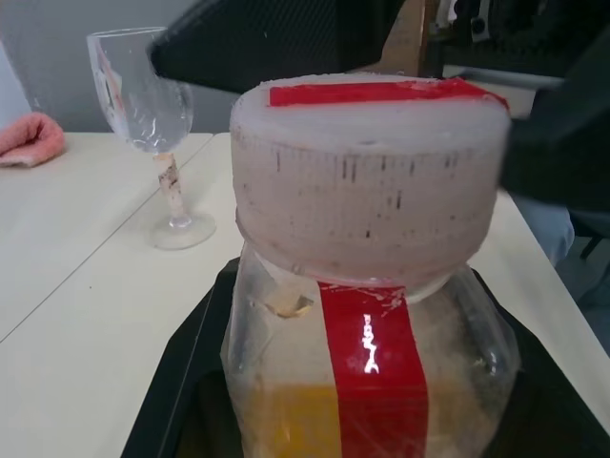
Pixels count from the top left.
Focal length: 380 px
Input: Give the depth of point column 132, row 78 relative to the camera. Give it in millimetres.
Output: Roughly 281 mm.
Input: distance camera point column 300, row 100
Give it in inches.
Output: Roughly 2.4 in.
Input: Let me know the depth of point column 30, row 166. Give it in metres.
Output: Roughly 0.570 m.
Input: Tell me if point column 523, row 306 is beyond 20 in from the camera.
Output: No.
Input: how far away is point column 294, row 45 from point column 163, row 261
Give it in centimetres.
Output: Roughly 29.6 cm.
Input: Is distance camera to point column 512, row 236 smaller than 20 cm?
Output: No.
